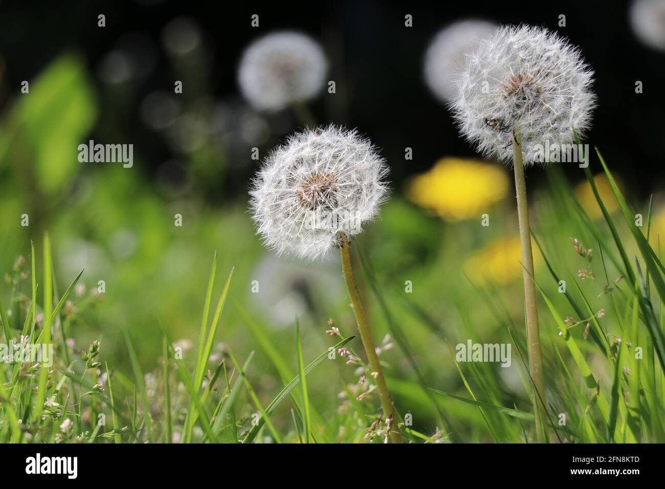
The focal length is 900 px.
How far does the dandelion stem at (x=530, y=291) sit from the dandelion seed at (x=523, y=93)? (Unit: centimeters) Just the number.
6.2
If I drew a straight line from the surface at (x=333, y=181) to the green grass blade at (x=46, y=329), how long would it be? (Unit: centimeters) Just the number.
10.2
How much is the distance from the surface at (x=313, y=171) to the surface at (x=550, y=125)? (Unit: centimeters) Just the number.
7.6
